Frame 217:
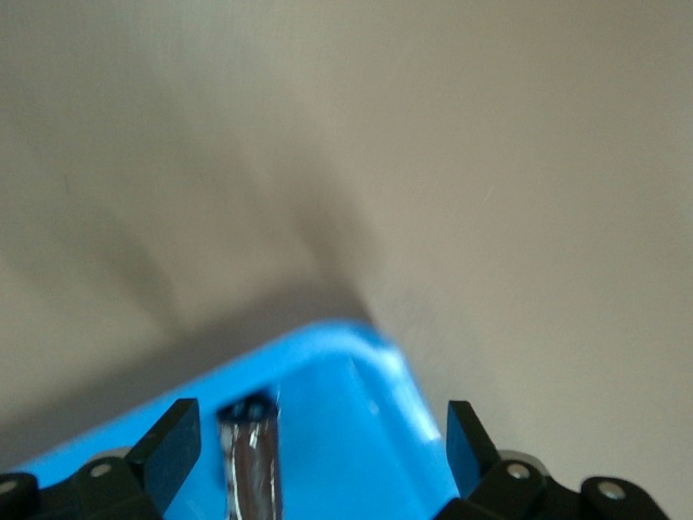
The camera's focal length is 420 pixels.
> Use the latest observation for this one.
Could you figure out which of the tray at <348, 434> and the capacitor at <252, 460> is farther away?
The tray
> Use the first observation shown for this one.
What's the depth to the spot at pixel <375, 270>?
About 20.9 cm
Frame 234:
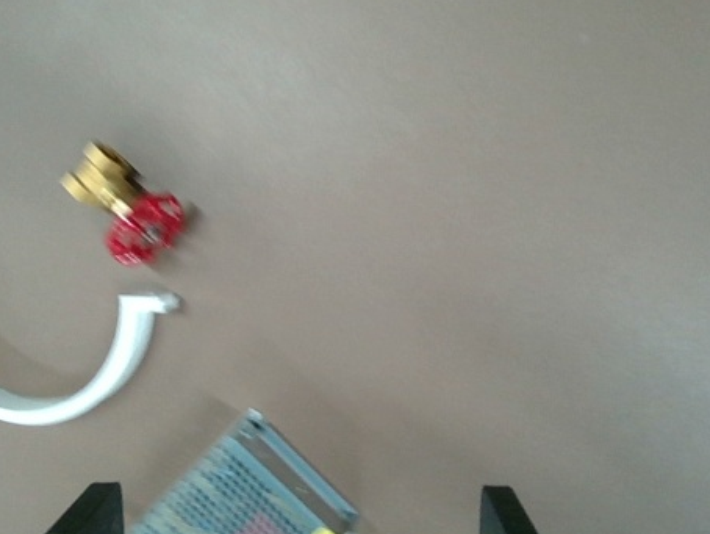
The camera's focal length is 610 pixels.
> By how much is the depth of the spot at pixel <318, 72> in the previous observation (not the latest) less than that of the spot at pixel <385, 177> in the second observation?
19.0 cm
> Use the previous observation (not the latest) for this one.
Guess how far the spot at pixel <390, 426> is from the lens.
About 21.8 cm
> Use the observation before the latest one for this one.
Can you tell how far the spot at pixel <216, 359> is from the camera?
About 20.6 cm
